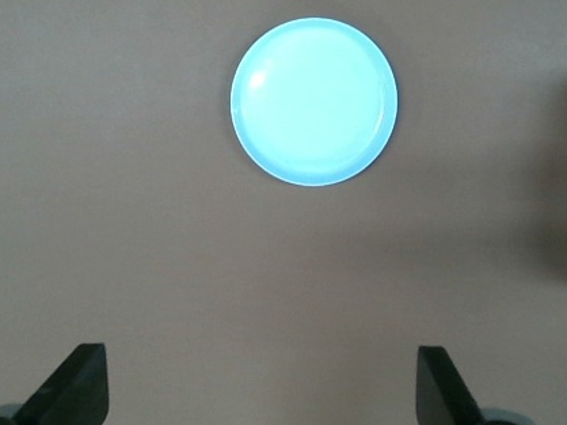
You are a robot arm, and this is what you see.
**Please compute the straight-line distance between the spot at pixel x=216, y=250 and the spot at pixel x=129, y=11. Use cm. Number only.**
29.2

**Could you work out the distance between the spot at pixel x=46, y=303 and the spot at pixel x=540, y=378 in cm? Number only.**
61.4

**How far apart are the spot at pixel x=478, y=137 and the spot at pixel x=49, y=341 in real space, point to point in cm? Number only.**
57.2

**Quick one: depth of the spot at pixel x=49, y=341 in cm? Number only.**
66.2

**I need to know: is the spot at pixel x=46, y=303 over 90 centimetres from the camera? True or false?**
false

**Is the gap between the camera and the spot at pixel x=478, y=137 smaller than 40 centimetres? True or false?**
false

